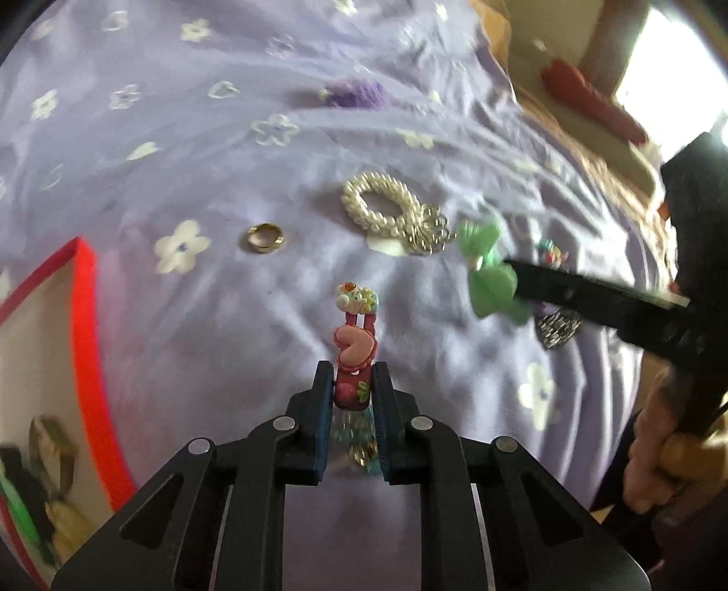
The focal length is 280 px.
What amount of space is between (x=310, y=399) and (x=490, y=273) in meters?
0.086

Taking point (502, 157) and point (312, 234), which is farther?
point (502, 157)

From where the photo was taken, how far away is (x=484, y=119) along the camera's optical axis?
1.437 ft

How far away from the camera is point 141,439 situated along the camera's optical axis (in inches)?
4.14

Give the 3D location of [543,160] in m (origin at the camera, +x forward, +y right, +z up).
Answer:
(0.407, 0.382, 0.274)

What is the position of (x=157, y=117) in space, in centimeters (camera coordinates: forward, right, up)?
(22.1, -22.9, 21.6)

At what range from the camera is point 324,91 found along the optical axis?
294mm

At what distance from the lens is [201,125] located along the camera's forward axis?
22.3 cm

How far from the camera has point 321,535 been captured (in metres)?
0.095

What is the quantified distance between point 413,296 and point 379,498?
0.117 meters

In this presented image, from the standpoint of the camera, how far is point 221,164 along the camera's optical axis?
0.199 metres

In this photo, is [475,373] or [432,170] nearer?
[475,373]

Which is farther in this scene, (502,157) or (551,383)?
(502,157)

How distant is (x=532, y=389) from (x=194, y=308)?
21.1 centimetres

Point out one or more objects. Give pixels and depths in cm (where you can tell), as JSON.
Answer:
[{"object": "red box", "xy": [87, 291]}, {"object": "pink hair clip", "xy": [353, 350], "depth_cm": 11.6}]

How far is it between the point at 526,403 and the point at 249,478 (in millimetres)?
153

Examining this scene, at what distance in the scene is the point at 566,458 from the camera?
0.362 ft

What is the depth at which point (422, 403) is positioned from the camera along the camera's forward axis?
5.33 inches
